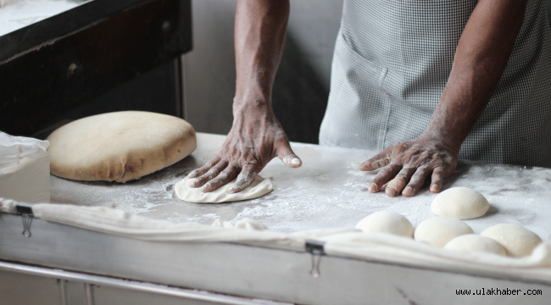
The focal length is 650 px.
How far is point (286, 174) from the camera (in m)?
1.427
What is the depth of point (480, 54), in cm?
136.9
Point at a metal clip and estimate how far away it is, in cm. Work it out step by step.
Location: (314, 254)
Endpoints: (314, 240), (316, 277)
Apparent span = √((316 − 314)² + (277 − 240)²) = 37 px
Real span ≈ 5.4 cm
Depth = focal length × real span / apparent span = 650 × 5.4 / 37 = 94.9 cm
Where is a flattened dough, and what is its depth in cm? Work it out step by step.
Location: (119, 145)
Endpoints: (51, 153), (195, 136)
Apparent span = √((195 − 51)² + (153 − 136)²) = 145 px
Real span ≈ 31.8 cm
Depth = focal length × real span / apparent span = 650 × 31.8 / 145 = 142.6 cm
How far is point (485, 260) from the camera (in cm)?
90.5
